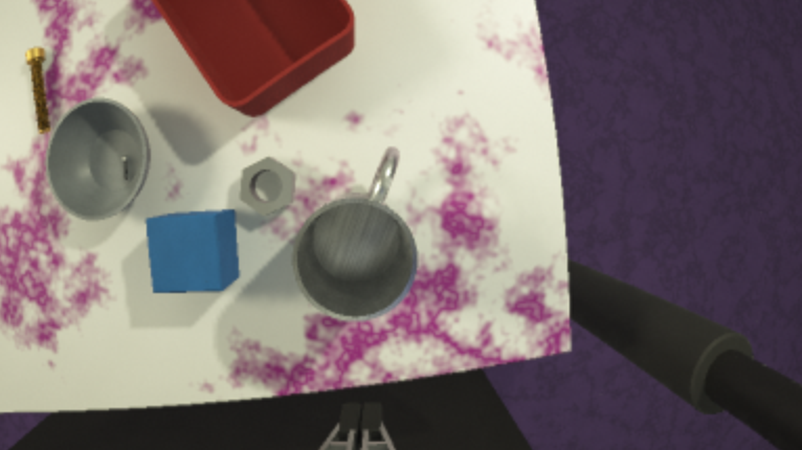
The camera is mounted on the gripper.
end-effector offset to the bin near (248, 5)	left 0.101 m; up 0.217 m; forward 0.228 m
closest to fingertips between the cube near (193, 252) and the bolt near (38, 86)	the cube
planar TCP move to the mug	left 0.015 m; up 0.017 m
the nut near (252, 185) target offset from fingertips	left 0.093 m; up 0.071 m; forward 0.220 m
the bowl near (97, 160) up/down offset (gripper frame)	up 0.098 m
TCP correction for the surface at (210, 166)	left 0.131 m; up 0.087 m
the bowl side relative to gripper (left/right)	left
gripper lateral delta to the surface at (13, 312)	left 0.350 m
